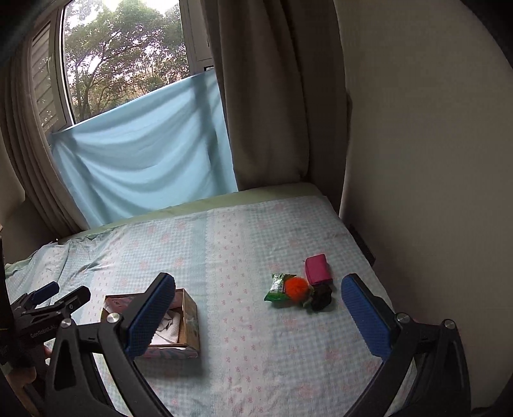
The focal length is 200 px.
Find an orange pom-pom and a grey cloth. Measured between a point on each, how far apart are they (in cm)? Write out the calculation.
Orange pom-pom: at (296, 287), depth ≈ 51.1 cm
Grey cloth: at (278, 58), depth ≈ 56.9 cm
Difference across the image ≈ 81.1 cm
Depth difference = 56.9 - 51.1 = 5.8 cm
Distance = √(difference across the image² + depth difference²) = √(81.1² + 5.8²) = 81.3 cm
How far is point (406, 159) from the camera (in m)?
0.48
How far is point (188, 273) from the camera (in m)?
0.66
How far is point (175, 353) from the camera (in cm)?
40.2
